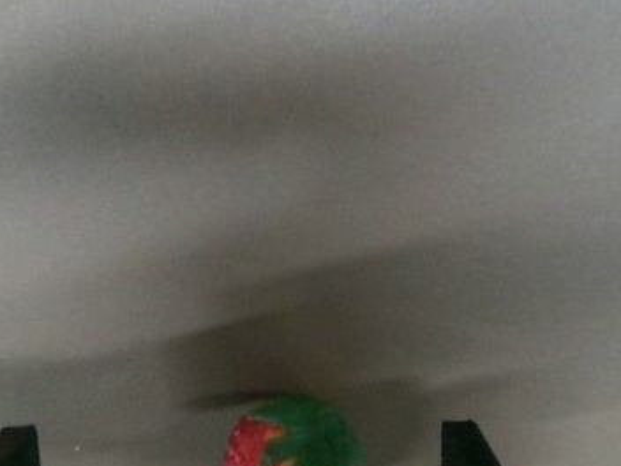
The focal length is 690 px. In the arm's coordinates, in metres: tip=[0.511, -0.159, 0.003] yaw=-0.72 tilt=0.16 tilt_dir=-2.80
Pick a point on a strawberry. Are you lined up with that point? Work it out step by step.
Strawberry: at (291, 459)
Going straight down, the gripper lands at: (241, 433)
Gap right in the image: about 0.012 m
Gap up in the image: about -0.001 m
Image right, in the arm's axes = (cos(yaw), sin(yaw)) = (cos(-0.72), sin(-0.72)) = (0.752, -0.659)
Image up, in the arm's axes = (-sin(yaw), cos(yaw)) = (0.659, 0.752)
Move = gap right * image right + gap up * image up = 0.012 * (0.752, -0.659) + (-0.001) * (0.659, 0.752) = (0.008, -0.009) m
Goal = tip + move = (0.511, -0.159) + (0.008, -0.009) = (0.519, -0.168) m
Length of the move = sqrt(0.008^2 + (-0.009)^2) = 0.012 m
Lined up (within 0.02 m)? 0.012 < 0.02, so yes
